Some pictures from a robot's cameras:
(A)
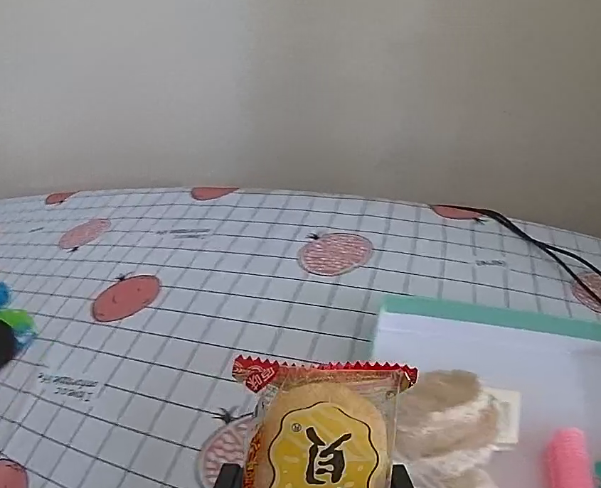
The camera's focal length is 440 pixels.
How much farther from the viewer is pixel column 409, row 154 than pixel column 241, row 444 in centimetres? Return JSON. {"answer_cm": 28.8}
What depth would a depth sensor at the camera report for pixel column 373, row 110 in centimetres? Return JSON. {"answer_cm": 52.3}
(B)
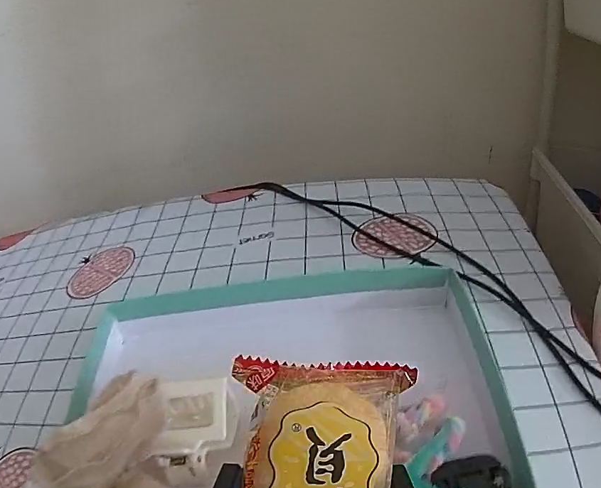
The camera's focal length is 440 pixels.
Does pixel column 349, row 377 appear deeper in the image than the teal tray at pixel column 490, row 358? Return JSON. {"answer": false}
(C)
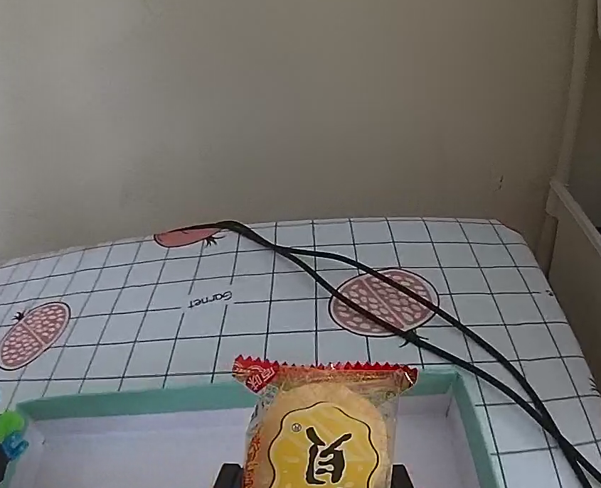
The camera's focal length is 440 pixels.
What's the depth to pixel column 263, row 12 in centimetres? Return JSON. {"answer_cm": 34.6}
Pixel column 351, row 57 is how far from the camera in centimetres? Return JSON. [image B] {"answer_cm": 44.9}
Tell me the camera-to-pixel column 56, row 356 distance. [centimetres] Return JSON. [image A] {"answer_cm": 33.5}
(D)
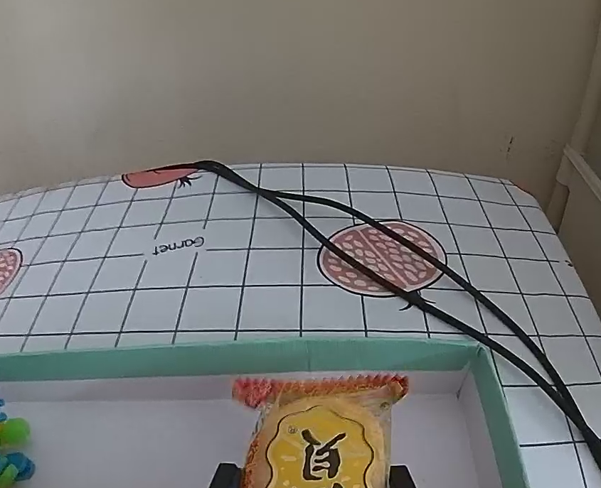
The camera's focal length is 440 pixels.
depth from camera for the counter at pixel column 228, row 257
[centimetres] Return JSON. {"answer_cm": 23.7}
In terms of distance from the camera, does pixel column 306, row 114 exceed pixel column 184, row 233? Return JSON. {"answer": true}
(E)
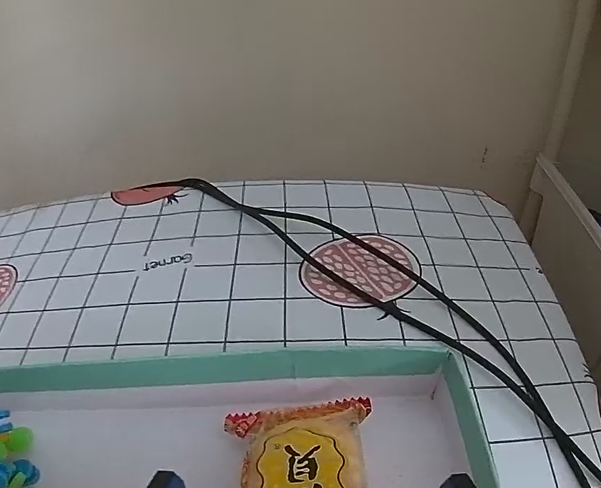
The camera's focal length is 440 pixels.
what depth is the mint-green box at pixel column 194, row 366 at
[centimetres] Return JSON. {"answer_cm": 16.5}
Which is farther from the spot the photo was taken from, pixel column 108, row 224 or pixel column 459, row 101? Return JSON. {"answer": "pixel column 459, row 101"}
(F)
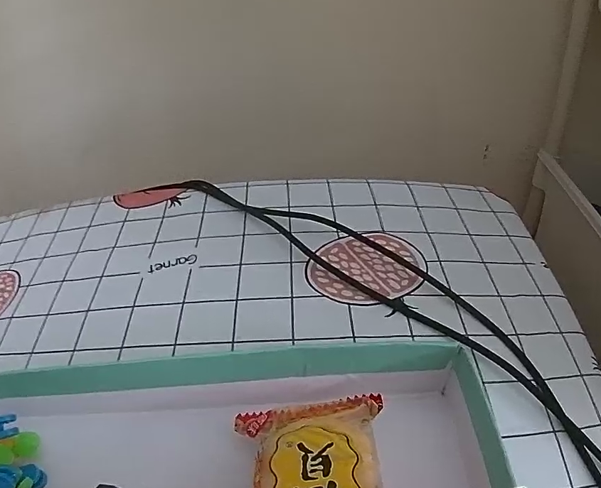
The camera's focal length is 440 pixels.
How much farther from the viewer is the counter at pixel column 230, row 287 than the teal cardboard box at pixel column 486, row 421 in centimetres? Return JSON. {"answer_cm": 10.1}
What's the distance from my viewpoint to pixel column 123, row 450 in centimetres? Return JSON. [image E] {"answer_cm": 15.6}
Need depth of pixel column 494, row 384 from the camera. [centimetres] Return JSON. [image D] {"answer_cm": 13.5}
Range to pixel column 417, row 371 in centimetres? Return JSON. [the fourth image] {"answer_cm": 15.6}
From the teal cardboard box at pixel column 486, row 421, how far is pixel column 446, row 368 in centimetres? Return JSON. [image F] {"answer_cm": 3.3}
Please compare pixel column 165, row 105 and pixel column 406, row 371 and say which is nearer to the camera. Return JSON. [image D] {"answer": "pixel column 406, row 371"}
